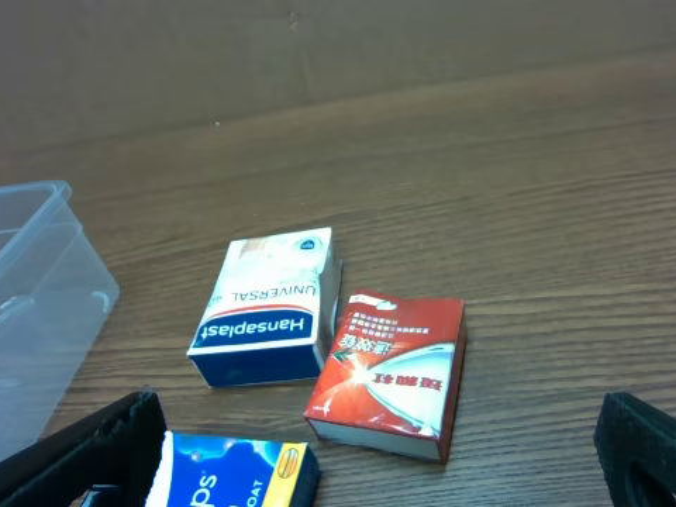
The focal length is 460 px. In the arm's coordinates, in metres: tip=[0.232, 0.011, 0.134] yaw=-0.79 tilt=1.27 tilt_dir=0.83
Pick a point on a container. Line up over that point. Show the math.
Container: at (21, 288)
Where the gripper would land: below the picture
Offset right in the picture ≈ -0.227 m
Offset up in the picture ≈ 0.139 m
Picture right, in the arm's axes = (cos(yaw), sin(yaw)) = (cos(-0.79), sin(-0.79)) = (0.704, -0.710)
Picture up, in the arm's axes = (-sin(yaw), cos(yaw)) = (0.710, 0.704)
Move = offset right * picture right + offset up * picture up = -0.227 * (0.704, -0.710) + 0.139 * (0.710, 0.704) = (-0.061, 0.259) m
Goal = tip + move = (0.232, 0.011) + (-0.061, 0.259) = (0.171, 0.270) m
Distance to move = sqrt((-0.061)^2 + 0.259^2) = 0.266 m
Lined up before moving (within 0.02 m)? 0.266 >= 0.02, so no
